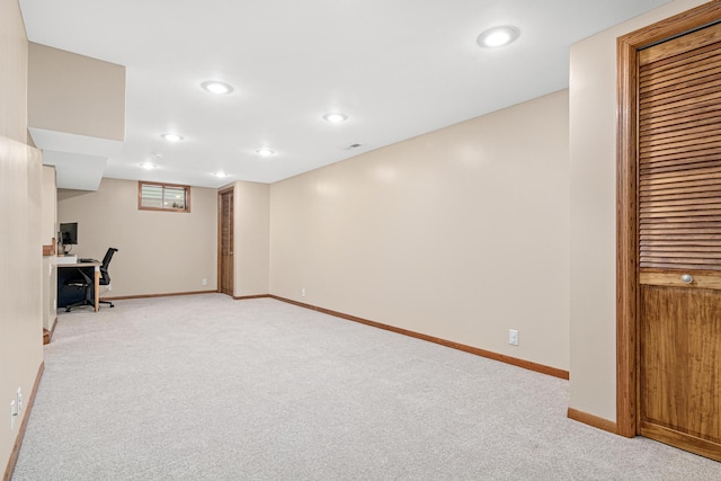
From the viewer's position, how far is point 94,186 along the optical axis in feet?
21.8

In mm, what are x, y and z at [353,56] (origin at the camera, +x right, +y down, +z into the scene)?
(-50, -1262, 2660)

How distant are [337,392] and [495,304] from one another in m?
1.76

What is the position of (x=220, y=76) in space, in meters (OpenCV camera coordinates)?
(-1.07, -1.25, 2.95)

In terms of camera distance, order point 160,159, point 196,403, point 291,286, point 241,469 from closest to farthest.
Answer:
point 241,469 < point 196,403 < point 160,159 < point 291,286

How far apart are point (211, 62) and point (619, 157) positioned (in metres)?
2.71

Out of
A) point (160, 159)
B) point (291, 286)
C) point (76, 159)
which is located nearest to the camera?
point (76, 159)

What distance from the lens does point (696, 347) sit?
79.3 inches

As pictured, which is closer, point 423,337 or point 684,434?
point 684,434

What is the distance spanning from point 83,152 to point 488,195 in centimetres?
373

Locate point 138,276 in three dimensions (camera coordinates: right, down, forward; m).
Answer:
(-4.39, 0.71, 7.64)

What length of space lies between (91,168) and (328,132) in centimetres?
314

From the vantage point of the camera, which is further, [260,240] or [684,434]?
[260,240]

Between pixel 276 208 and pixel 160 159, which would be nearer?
pixel 160 159

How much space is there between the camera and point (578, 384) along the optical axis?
2.41 m

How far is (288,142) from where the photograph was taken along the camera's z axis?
4836mm

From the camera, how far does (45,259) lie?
13.3 feet

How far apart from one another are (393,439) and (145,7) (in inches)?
107

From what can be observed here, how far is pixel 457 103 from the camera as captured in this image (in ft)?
11.4

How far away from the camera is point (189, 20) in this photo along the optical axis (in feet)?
7.29

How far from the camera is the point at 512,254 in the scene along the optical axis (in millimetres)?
3566

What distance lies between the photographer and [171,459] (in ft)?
6.43

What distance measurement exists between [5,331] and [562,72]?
3670 millimetres
